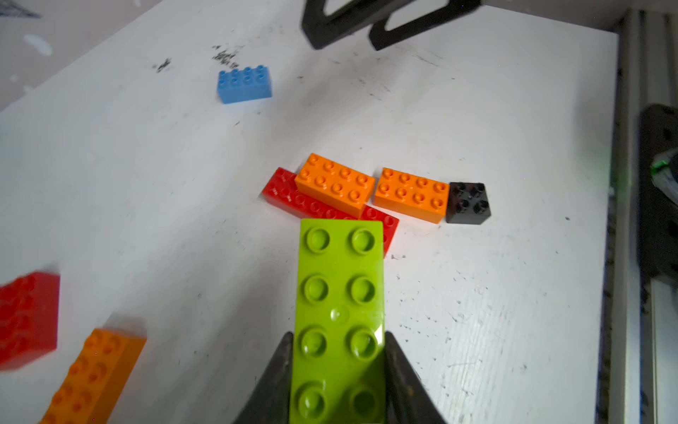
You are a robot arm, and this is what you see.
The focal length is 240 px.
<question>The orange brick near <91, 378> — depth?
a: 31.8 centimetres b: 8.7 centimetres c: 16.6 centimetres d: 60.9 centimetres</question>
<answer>c</answer>
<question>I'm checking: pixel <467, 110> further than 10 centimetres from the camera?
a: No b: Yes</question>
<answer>b</answer>
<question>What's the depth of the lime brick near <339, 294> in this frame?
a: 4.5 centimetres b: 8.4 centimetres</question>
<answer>b</answer>
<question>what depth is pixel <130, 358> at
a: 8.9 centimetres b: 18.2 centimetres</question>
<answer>b</answer>
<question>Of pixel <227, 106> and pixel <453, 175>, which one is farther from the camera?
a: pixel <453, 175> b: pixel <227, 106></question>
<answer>b</answer>
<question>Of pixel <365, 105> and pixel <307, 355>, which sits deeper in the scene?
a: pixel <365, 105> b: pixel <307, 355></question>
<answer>a</answer>
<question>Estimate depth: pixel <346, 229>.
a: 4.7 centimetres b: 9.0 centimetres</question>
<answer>b</answer>
